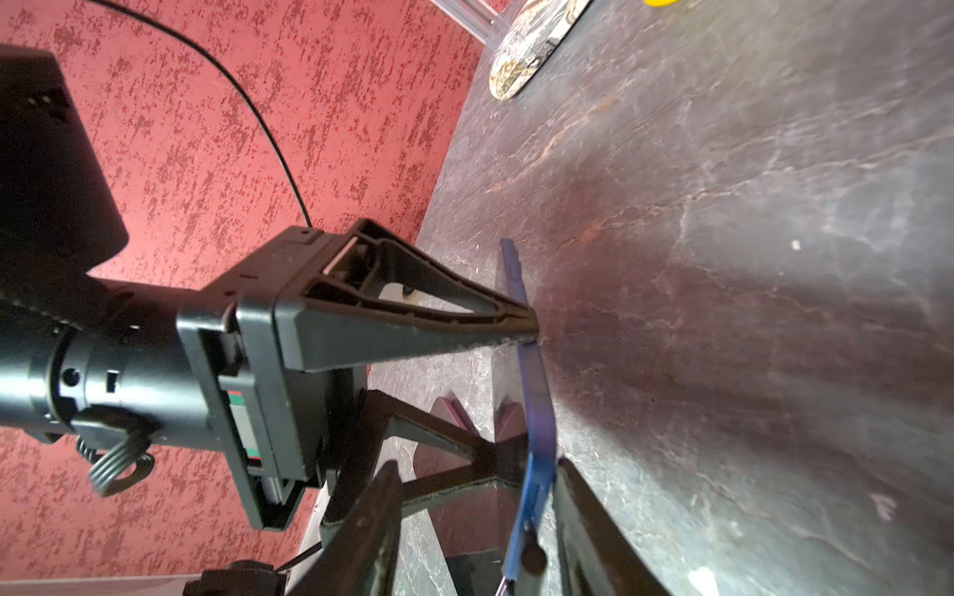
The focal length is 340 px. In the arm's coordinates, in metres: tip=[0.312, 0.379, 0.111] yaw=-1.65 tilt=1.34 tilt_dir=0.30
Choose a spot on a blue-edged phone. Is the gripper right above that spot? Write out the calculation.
Blue-edged phone: pixel (534, 420)
Going straight down, the gripper lands at: (675, 512)
Error right in the picture ≈ 0.021 m (measured parallel to the ground, though from here the point appears left of the landing spot)
Error up in the picture ≈ 0.012 m
Picture right, in the arm's axes = (cos(yaw), sin(yaw)) = (cos(-1.65), sin(-1.65)) = (-0.079, -0.997)
Picture up, in the arm's axes = (-sin(yaw), cos(yaw)) = (0.997, -0.079)
Move = error right × picture right + error up × picture up = 0.021 × (-0.079, -0.997) + 0.012 × (0.997, -0.079) = (0.010, -0.022) m
Goal = tip + move = (0.312, 0.379) + (0.010, -0.022) = (0.322, 0.357) m
Distance to move = √(0.010² + (-0.022)²) = 0.024 m
Lined up (within 0.02 m)? 0.024 ≥ 0.02, so no
